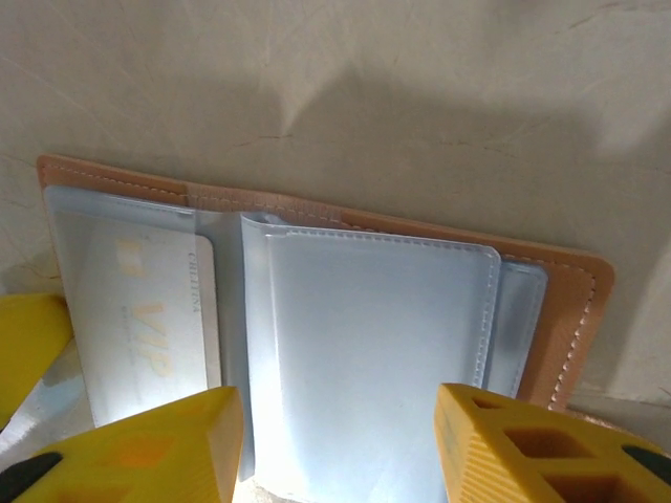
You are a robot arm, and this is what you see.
**Question:** Is the open card holder near x=367, y=304 farther from the camera than the point at x=30, y=69, or is it the other way around?
**Answer:** The point at x=30, y=69

**Question:** How far away does the point at x=364, y=368 sit from the point where this was shot, in cm? Round it.
**Answer:** 10 cm

**Question:** Compute the depth of the point at x=298, y=132 in camera coordinates. In cm, please. Round it.
**Answer:** 10 cm

**Question:** The point at x=440, y=21 — depth, in cm? Round it.
**Answer:** 8 cm

**Question:** Using depth, how far is the point at x=383, y=389 from the point at x=173, y=87, in cm? Round it.
**Answer:** 9 cm

